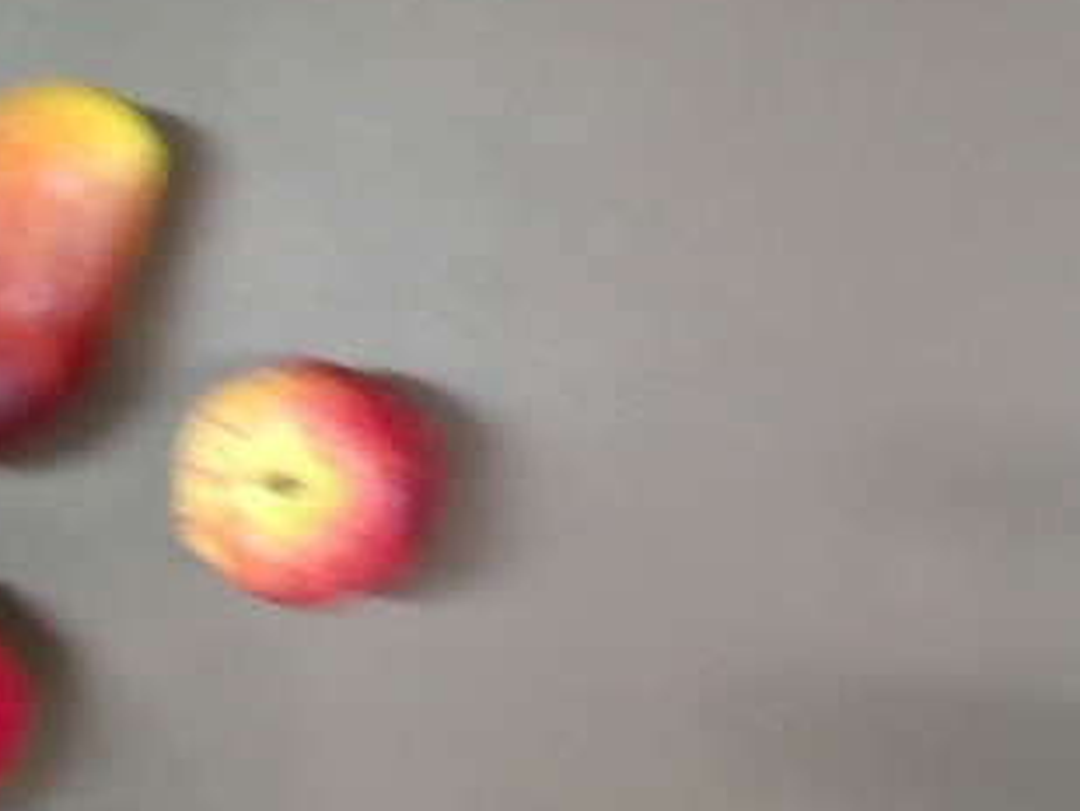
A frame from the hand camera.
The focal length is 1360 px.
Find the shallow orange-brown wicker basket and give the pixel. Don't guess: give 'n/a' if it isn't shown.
n/a
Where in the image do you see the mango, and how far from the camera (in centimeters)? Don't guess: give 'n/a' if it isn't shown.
(5,274), 37 cm
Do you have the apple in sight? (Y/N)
Y
